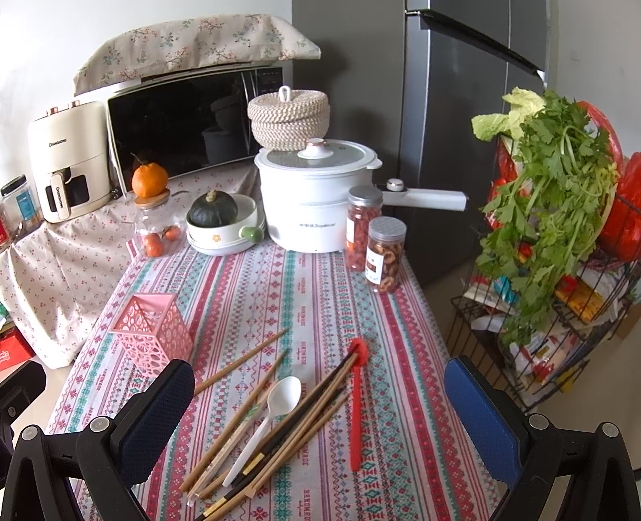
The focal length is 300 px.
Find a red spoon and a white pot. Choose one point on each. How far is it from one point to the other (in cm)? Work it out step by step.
Red spoon: pixel (357, 346), depth ≈ 40.4 cm
White pot: pixel (305, 185), depth ≈ 48.7 cm
Difference across the image ≈ 26.3 cm
Depth difference = 48.7 - 40.4 = 8.3 cm
Total distance = sqrt(difference across the image^2 + depth difference^2) = sqrt(26.3^2 + 8.3^2) = 27.6 cm
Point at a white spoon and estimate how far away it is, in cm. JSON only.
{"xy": [283, 396], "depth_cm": 34.0}
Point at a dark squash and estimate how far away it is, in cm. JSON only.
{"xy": [214, 209], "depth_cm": 55.3}
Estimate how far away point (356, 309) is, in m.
0.473
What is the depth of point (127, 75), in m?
0.418
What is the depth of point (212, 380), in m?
0.357
